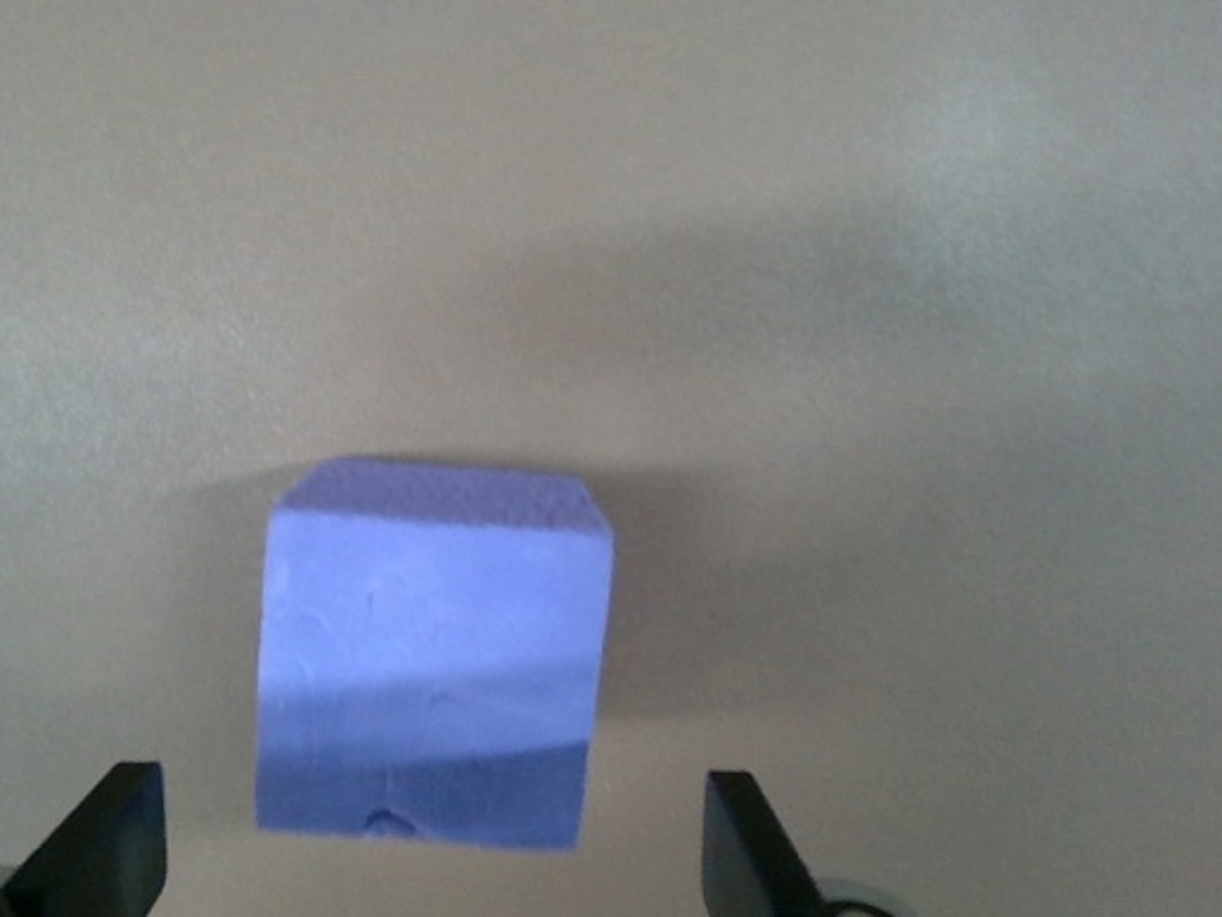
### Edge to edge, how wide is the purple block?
5.9 cm.

